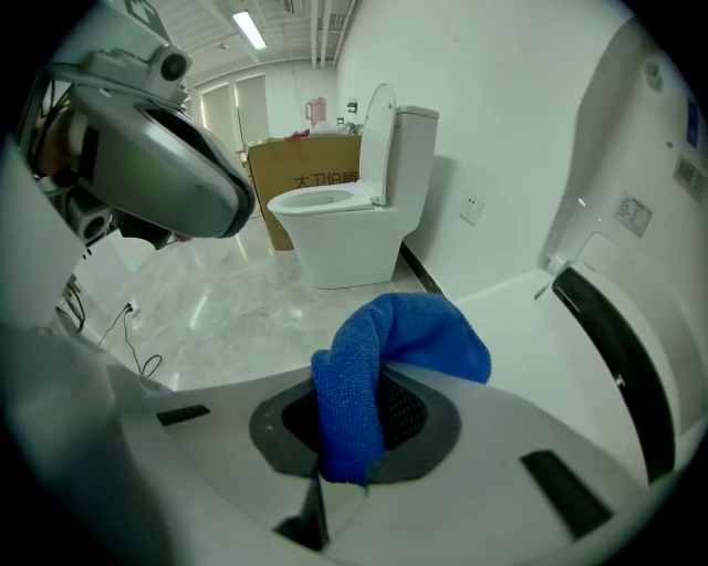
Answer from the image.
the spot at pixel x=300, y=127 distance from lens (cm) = 278.3
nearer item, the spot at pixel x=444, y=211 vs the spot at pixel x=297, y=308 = spot at pixel x=444, y=211
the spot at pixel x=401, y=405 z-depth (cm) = 6.5
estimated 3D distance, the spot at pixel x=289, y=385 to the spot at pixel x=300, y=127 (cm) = 441.7
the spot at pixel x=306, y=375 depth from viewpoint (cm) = 7.7
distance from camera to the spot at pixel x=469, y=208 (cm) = 46.9
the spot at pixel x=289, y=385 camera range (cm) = 6.7
